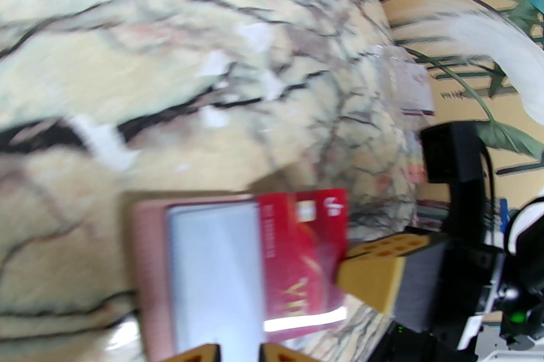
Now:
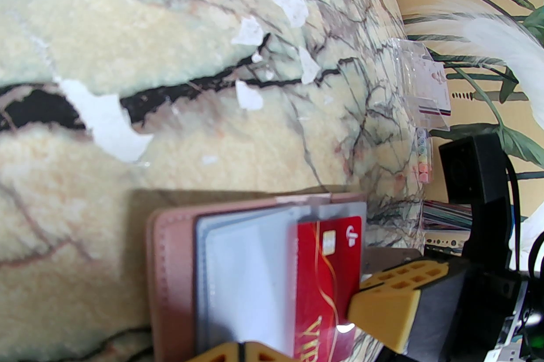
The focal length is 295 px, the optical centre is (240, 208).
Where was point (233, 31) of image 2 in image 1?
[201, 65]
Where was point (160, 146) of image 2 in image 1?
[145, 159]
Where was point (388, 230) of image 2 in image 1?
[371, 228]
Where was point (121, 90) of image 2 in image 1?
[117, 119]
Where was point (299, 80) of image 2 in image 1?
[261, 98]
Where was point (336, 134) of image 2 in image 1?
[302, 141]
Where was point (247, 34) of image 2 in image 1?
[211, 66]
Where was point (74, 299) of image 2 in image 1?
[84, 266]
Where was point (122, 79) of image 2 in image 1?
[117, 111]
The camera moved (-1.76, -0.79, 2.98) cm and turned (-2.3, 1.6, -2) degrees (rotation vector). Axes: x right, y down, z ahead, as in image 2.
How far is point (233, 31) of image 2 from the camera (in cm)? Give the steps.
Match in image 1: (201, 65)
Lens distortion: too large to triangulate
Estimated depth ≈ 9.7 cm
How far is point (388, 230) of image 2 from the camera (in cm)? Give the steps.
Match in image 1: (371, 228)
Lens distortion: too large to triangulate
Estimated depth ≈ 26.5 cm
